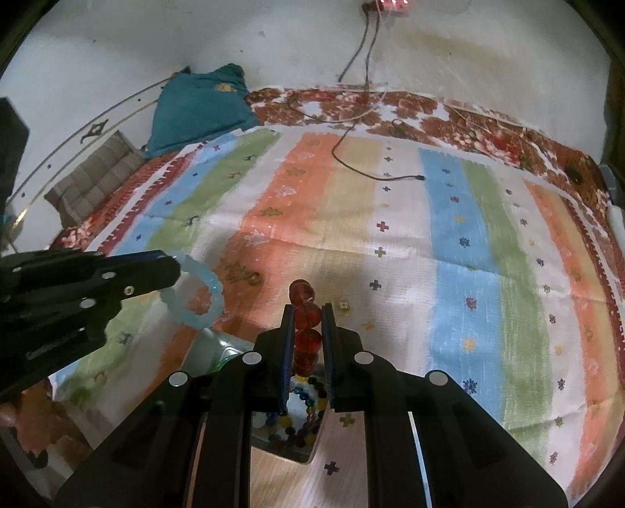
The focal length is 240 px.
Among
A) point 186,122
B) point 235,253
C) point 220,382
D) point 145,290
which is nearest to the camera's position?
point 220,382

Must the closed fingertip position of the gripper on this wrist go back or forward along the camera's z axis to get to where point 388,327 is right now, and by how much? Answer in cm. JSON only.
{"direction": "forward", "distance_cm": 13.9}

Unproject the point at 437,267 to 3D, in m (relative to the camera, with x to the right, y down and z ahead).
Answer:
(0.176, 0.017, 0.304)

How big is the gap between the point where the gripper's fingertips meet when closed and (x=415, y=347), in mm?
183

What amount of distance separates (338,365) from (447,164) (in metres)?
0.591

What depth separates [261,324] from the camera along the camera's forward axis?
0.283 metres

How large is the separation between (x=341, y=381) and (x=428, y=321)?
0.239 meters

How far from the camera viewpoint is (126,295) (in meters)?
0.093

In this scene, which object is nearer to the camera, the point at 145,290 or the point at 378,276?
the point at 145,290

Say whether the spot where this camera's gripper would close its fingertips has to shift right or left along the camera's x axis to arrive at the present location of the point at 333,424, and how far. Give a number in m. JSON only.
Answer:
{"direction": "right", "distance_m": 0.022}

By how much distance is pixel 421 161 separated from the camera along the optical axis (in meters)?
0.501

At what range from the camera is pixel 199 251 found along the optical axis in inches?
14.29

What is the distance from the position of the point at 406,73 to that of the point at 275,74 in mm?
549

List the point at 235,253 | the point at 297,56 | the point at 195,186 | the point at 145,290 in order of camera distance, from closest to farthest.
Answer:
the point at 145,290, the point at 235,253, the point at 195,186, the point at 297,56

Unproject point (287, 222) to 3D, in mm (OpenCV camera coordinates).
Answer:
(-40, -54, 392)

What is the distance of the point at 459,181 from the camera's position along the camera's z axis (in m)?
0.450

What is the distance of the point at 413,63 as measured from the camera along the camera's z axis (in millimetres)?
617

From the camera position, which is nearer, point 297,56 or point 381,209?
point 381,209

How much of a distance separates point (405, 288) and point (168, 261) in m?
0.273

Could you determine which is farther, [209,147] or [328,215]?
[209,147]

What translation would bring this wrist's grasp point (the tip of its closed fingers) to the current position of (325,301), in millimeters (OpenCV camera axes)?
(17, 21, 172)

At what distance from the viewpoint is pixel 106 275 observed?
0.082 meters

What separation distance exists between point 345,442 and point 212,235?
35.8cm

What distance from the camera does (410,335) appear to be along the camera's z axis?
0.848ft

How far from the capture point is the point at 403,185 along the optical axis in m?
0.444

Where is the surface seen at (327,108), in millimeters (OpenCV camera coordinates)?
(55, -505, 713)

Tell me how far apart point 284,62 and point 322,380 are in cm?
109.6
